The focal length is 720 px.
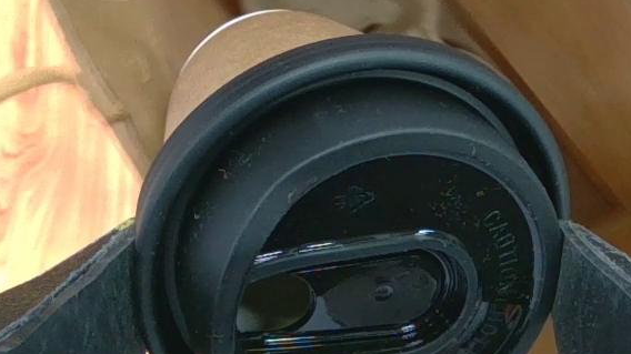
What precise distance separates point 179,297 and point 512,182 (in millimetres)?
61

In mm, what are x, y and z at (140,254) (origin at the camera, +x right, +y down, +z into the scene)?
(-31, 14, 130)

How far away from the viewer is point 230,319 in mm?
119

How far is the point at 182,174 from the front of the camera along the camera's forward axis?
12.3cm

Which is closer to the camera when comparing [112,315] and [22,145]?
[112,315]

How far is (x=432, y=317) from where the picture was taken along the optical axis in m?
0.135

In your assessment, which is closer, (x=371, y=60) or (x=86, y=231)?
(x=371, y=60)

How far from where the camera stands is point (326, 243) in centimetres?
12.3

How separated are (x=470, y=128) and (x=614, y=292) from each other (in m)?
0.035

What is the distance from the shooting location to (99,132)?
0.518 meters

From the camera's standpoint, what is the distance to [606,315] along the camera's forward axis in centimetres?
11.5

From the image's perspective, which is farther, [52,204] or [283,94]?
[52,204]

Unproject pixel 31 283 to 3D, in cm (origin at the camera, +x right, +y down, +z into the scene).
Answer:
(-4.2, 1.6, 11.0)

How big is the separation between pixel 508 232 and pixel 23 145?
1.523 feet

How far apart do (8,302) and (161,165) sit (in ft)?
0.113

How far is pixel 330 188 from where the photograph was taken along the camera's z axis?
11.9cm

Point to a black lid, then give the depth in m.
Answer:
(357, 163), 0.116 m

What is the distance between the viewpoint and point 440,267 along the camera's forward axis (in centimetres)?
13.1
